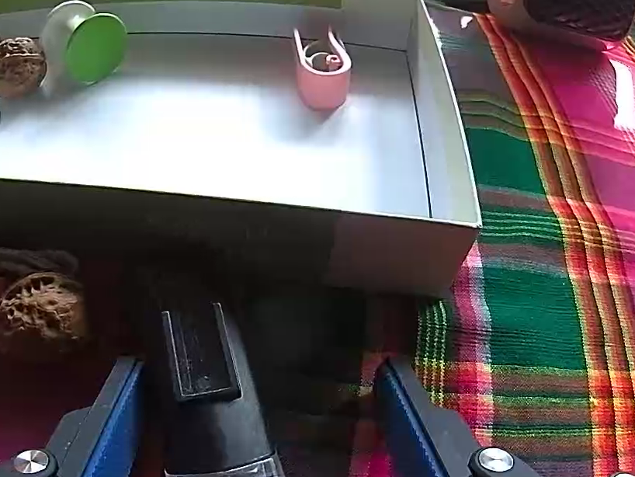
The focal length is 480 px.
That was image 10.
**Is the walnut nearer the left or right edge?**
Left.

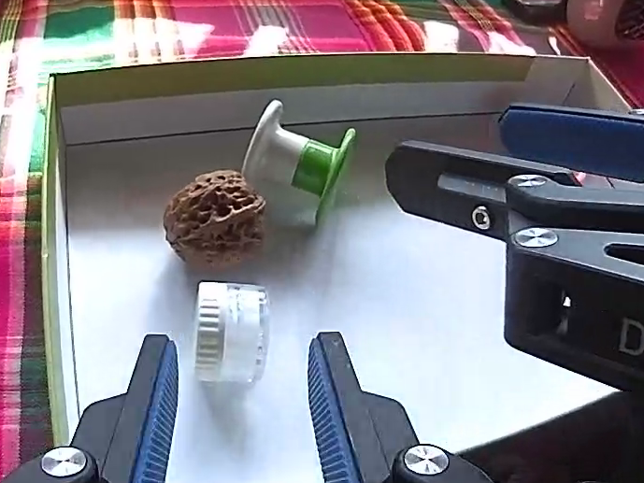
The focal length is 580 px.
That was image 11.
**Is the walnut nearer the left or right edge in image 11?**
Left.

